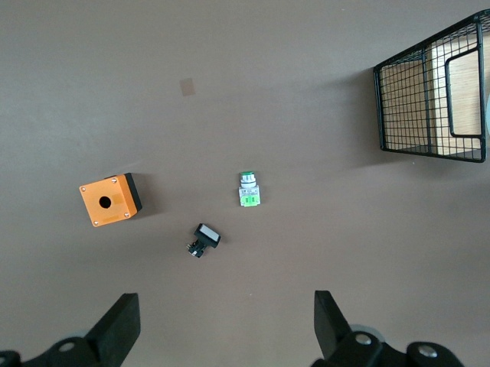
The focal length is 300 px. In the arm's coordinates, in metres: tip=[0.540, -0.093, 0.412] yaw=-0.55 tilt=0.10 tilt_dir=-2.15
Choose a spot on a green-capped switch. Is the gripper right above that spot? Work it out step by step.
Green-capped switch: pixel (249, 191)
Spot straight below the gripper: (242, 179)
Error right in the image ≈ 0.012 m
Error up in the image ≈ -0.021 m
Image right, in the arm's axes = (cos(yaw), sin(yaw)) = (cos(-0.55), sin(-0.55)) = (0.853, -0.523)
Image up, in the arm's axes = (-sin(yaw), cos(yaw)) = (0.523, 0.853)
Move = error right × image right + error up × image up = 0.012 × (0.853, -0.523) + (-0.021) × (0.523, 0.853) = (-0.001, -0.024) m
New position = tip + move = (0.540, -0.093) + (-0.001, -0.024) = (0.539, -0.117) m
Distance to move = √((-0.001)² + (-0.024)²) = 0.024 m
Lined up (within 0.02 m)? 0.024 ≥ 0.02, so no
